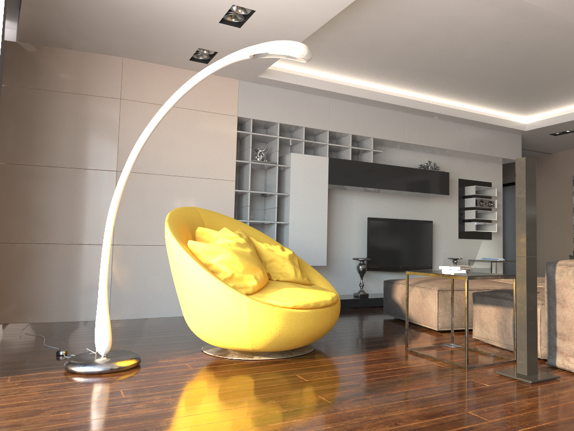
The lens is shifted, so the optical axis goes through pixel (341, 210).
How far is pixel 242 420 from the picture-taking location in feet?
6.74

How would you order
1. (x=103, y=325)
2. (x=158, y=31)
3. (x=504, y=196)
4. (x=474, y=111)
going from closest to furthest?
1. (x=103, y=325)
2. (x=158, y=31)
3. (x=474, y=111)
4. (x=504, y=196)

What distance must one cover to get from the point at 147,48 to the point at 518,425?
4251 millimetres

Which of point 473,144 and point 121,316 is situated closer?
point 121,316

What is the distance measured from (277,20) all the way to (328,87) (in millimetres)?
1786

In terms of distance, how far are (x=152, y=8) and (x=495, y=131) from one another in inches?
205

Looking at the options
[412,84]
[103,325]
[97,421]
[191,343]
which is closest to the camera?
[97,421]

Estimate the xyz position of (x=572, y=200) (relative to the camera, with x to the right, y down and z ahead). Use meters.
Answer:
(4.02, -0.18, 8.58)

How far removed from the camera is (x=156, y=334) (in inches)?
154

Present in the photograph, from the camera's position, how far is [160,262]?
15.8 feet

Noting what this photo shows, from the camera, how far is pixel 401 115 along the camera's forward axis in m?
6.46

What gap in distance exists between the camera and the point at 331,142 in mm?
6314

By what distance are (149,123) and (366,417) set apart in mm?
1985

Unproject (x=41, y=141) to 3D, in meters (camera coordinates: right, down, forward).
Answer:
(-2.71, -0.62, 4.46)

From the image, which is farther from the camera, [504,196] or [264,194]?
[504,196]

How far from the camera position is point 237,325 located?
9.28 ft

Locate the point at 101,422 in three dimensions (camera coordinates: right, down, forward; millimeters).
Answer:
(-967, 855, 1989)

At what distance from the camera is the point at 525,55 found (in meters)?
4.99

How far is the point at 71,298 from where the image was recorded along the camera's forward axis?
4.46m

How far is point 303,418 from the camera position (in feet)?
6.85

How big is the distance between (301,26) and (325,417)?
10.0 feet

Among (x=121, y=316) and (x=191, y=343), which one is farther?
(x=121, y=316)

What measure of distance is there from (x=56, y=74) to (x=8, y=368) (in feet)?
9.34
